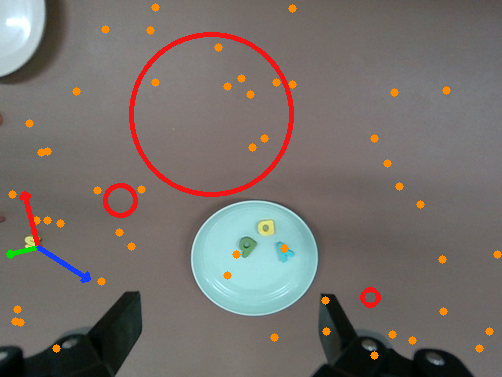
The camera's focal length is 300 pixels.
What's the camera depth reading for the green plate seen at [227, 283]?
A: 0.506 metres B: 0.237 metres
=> A: 0.506 metres
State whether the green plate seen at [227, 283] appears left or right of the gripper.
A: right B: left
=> B: left
